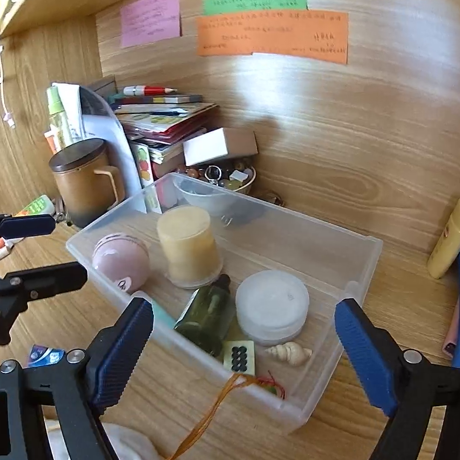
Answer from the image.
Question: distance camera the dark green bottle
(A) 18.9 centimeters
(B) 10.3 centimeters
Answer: (A)

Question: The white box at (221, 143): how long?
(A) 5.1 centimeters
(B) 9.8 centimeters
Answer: (B)

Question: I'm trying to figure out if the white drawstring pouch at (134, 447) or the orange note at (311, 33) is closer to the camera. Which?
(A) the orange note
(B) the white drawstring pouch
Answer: (B)

